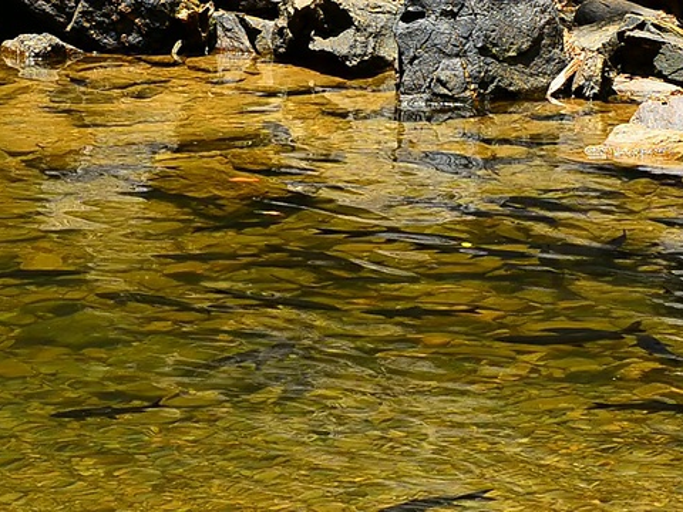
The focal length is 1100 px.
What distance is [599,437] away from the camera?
3.56 m

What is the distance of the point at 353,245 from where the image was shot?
18.9ft

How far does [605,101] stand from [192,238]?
20.7 feet

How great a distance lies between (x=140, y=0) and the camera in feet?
41.9

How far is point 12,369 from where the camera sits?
398 centimetres

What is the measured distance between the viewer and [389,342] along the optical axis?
14.3 feet

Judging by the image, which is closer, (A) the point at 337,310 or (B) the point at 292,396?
(B) the point at 292,396

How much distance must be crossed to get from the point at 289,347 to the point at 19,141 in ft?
15.0

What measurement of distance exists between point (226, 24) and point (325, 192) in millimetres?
7037

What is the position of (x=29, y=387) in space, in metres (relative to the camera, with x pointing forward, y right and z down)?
(3.84, -1.09, 0.46)

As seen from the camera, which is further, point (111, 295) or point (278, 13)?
point (278, 13)

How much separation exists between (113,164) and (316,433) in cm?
445

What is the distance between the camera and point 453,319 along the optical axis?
4670 millimetres

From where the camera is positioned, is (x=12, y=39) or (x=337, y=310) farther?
(x=12, y=39)

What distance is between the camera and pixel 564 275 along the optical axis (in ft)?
17.4

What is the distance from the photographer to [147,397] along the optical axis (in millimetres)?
3780

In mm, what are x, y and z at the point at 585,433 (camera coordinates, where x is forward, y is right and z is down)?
(3584, 798, 579)

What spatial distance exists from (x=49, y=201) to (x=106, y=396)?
2.93 m

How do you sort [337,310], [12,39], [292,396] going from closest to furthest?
[292,396] → [337,310] → [12,39]

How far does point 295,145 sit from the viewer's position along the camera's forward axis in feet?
27.6

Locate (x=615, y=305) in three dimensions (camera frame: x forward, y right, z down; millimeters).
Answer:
(4887, 1222, 219)

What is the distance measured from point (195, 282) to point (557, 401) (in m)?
1.92

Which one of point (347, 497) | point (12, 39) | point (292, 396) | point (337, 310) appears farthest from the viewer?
point (12, 39)
